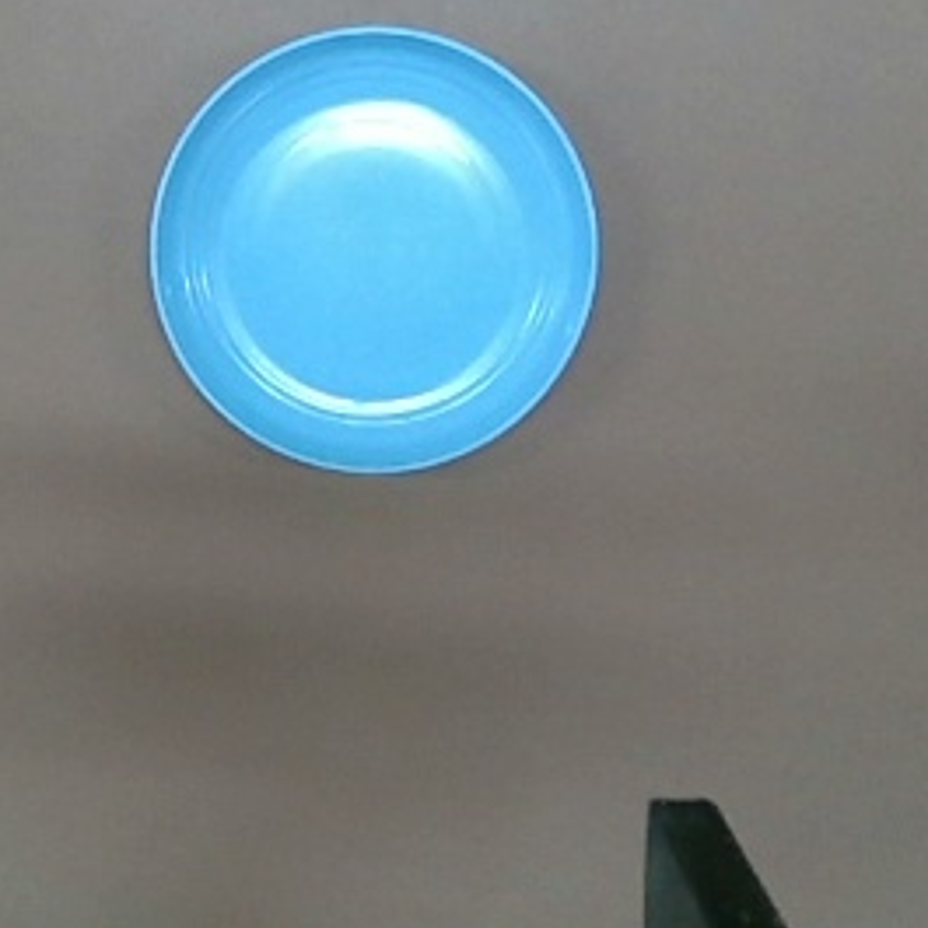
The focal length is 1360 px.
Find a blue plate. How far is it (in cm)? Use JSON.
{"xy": [376, 222], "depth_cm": 61.3}
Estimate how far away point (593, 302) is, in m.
0.63
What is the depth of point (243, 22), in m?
0.61
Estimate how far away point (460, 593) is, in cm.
64.4
